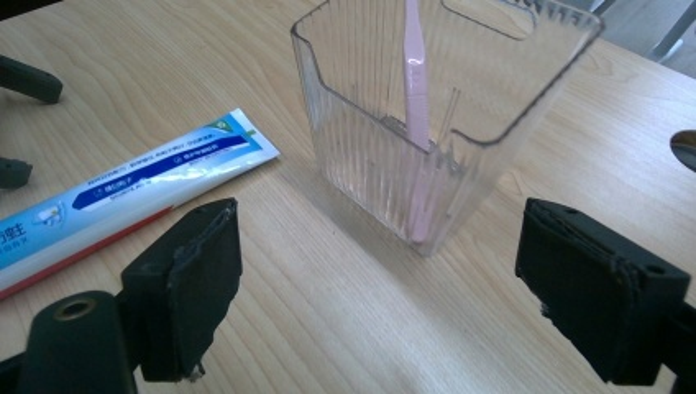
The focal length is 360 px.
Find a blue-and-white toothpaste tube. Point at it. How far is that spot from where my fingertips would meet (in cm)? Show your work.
Where the fingertips would meet: pixel (375, 217), depth ≈ 11.2 cm
Blue-and-white toothpaste tube: pixel (73, 224), depth ≈ 20.0 cm
Ahead = object depth - fingertip depth = 20.0 - 11.2 = 8.8 cm
Right of the fingertips ≈ -16.4 cm
Down from the fingertips ≈ 0.9 cm
Straight-line distance = √(ahead² + right² + down²) = √(8.8² + (-16.4)² + 0.9²) = 18.6 cm
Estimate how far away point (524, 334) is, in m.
0.190
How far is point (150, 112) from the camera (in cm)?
28.9
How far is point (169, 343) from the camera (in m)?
0.061
